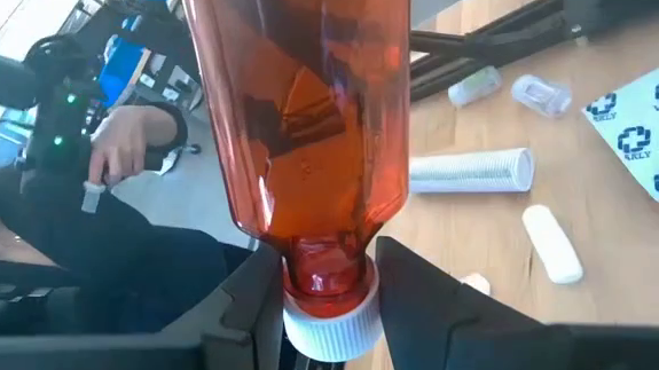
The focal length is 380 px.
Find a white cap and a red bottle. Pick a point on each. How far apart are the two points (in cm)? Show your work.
White cap: at (334, 339), depth ≈ 9.5 cm
Red bottle: at (304, 50), depth ≈ 6.7 cm
Gap across the image ≈ 6.3 cm
Depth gap = 9.5 - 6.7 = 2.8 cm
Distance = sqrt(gap across the image^2 + depth gap^2) = sqrt(6.3^2 + 2.8^2) = 6.9 cm
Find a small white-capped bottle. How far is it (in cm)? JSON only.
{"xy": [479, 85], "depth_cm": 51.3}
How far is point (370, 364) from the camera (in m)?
0.47
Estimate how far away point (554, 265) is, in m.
0.35
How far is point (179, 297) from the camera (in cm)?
49.9
